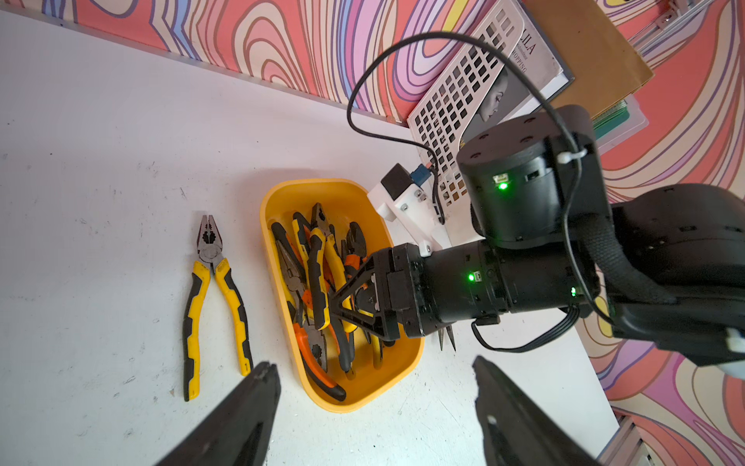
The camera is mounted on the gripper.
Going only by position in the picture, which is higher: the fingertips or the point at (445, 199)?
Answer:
In the picture, the point at (445, 199) appears higher than the fingertips.
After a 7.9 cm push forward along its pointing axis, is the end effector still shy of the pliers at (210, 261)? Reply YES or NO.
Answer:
YES.
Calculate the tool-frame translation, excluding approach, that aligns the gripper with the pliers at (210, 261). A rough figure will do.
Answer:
It's 18 cm left and 7 cm down.
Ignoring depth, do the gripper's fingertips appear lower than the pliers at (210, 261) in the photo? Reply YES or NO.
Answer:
YES.
